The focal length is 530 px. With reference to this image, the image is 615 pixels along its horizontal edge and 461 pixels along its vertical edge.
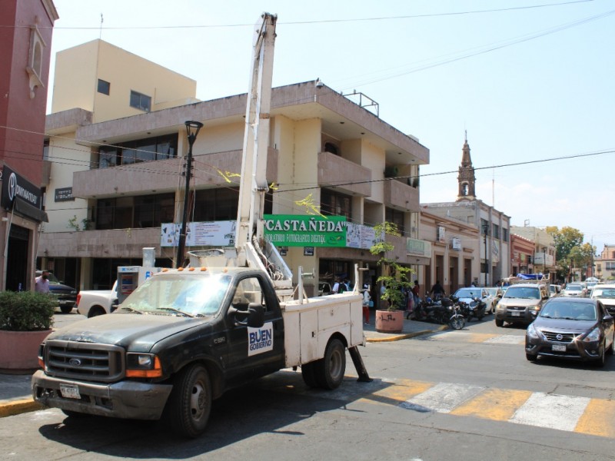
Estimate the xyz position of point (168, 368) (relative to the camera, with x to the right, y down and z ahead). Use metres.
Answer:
(-1.45, 1.44, 5.52)

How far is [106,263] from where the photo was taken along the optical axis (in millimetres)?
30094

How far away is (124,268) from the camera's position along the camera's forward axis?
17078 millimetres

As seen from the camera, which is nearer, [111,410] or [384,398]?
[111,410]

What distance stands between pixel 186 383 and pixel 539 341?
8950 millimetres

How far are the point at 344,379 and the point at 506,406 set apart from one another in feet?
9.72

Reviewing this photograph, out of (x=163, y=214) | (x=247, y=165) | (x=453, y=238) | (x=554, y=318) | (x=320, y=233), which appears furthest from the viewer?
(x=453, y=238)

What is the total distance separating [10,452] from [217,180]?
62.3ft

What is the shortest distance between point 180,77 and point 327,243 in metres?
20.0

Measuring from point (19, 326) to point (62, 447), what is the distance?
150 inches

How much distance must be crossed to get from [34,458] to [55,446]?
14.9 inches

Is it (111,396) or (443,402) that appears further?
(443,402)

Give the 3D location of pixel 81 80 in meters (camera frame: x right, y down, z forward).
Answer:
(-13.12, -8.74, 30.77)

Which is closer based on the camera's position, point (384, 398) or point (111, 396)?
point (111, 396)

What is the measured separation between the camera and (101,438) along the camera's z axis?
5824 mm

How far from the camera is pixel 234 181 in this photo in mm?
23094

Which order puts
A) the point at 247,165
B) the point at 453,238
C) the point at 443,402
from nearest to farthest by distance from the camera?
1. the point at 443,402
2. the point at 247,165
3. the point at 453,238

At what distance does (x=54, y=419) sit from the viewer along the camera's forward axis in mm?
6617

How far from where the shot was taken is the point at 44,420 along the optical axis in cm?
654

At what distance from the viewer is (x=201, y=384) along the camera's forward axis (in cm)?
604

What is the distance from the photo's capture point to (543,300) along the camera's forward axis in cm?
2222

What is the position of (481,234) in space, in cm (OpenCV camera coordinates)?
(1649, 40, 5012)

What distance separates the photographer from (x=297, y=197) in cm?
2422
